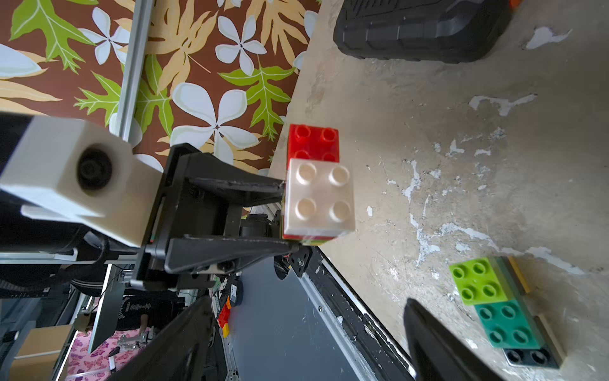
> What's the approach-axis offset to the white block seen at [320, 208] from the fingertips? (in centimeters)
2.2 cm.
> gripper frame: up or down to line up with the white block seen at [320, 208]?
Up.
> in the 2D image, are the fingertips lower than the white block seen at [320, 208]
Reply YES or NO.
YES.
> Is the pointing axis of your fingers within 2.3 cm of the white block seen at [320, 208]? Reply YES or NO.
NO.
